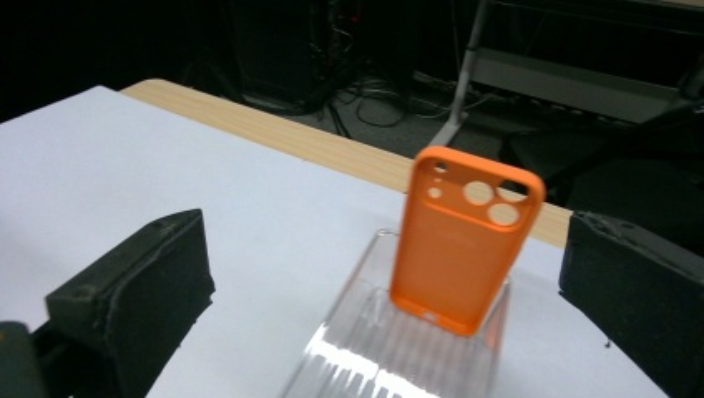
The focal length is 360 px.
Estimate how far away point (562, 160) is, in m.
0.851
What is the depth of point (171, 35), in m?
1.387
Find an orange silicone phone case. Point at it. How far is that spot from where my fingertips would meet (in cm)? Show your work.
Where the fingertips would meet: at (379, 219), depth ≈ 11.2 cm
Orange silicone phone case: at (465, 226), depth ≈ 23.3 cm
Ahead = object depth - fingertip depth = 23.3 - 11.2 = 12.1 cm
Right of the fingertips ≈ 6.5 cm
Down from the fingertips ≈ 1.2 cm
Total distance = sqrt(ahead^2 + right^2 + down^2) = sqrt(12.1^2 + 6.5^2 + 1.2^2) = 13.8 cm
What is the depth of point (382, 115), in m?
1.792
